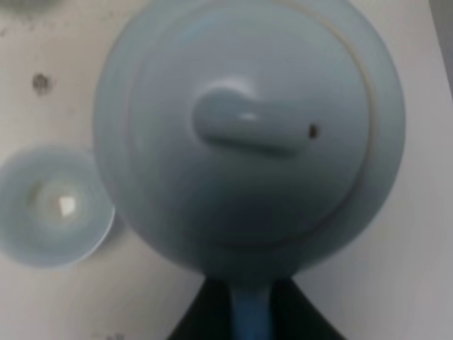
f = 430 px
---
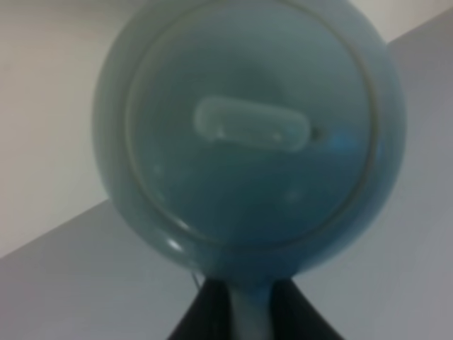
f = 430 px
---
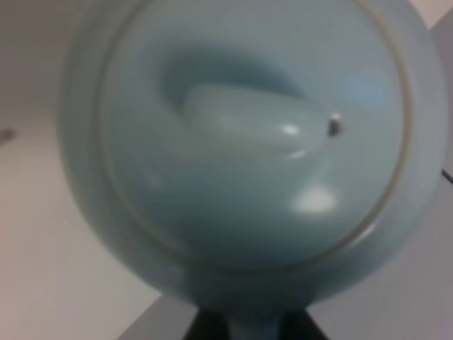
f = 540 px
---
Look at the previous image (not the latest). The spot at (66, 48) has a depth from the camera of 20.7 centimeters.
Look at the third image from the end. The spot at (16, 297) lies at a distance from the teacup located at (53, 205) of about 5.2 centimeters.
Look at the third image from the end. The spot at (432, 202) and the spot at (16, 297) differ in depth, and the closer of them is the spot at (16, 297).
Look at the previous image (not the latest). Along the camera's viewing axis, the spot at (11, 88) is 22.0 centimeters out.
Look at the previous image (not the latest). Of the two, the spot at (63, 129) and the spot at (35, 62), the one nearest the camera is the spot at (35, 62).
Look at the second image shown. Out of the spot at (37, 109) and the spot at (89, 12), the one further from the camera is the spot at (37, 109).
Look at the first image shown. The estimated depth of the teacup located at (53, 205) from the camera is 23.4 centimeters.
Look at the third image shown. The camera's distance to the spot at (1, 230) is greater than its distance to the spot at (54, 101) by 3.2 centimeters.
